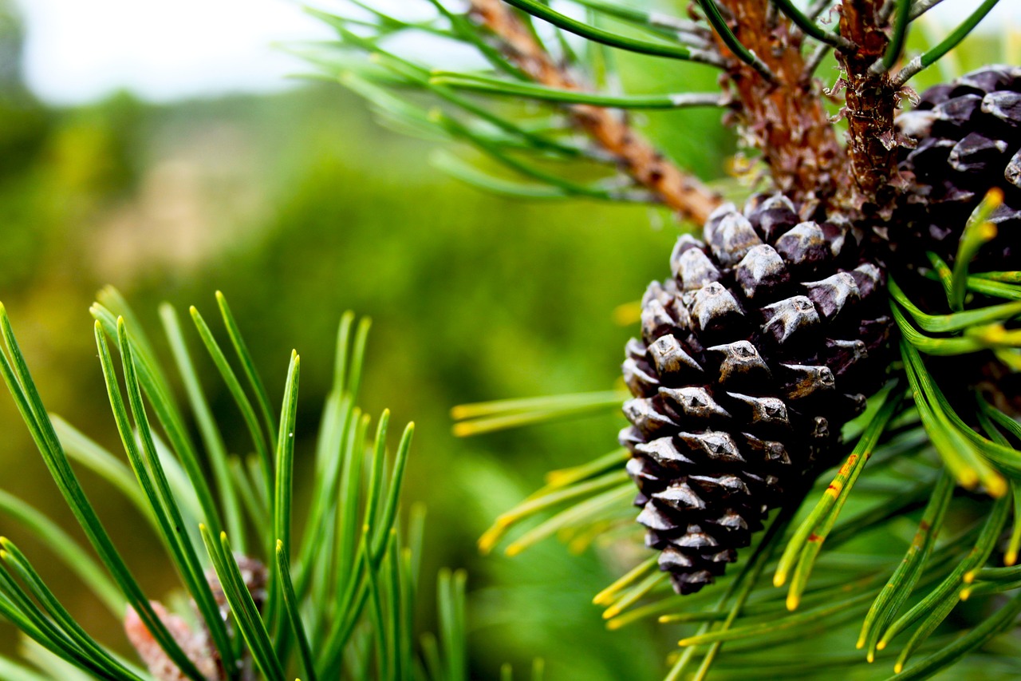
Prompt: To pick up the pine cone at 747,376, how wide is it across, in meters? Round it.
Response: 0.04 meters

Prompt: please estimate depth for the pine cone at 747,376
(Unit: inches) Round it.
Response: Somewhere near 5 inches.

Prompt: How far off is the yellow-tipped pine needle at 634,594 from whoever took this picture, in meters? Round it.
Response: 0.15 meters or so.

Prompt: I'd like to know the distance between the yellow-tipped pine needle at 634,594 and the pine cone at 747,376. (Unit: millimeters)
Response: Roughly 49 millimeters.

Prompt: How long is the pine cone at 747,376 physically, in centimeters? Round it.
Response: 7 centimeters end to end.

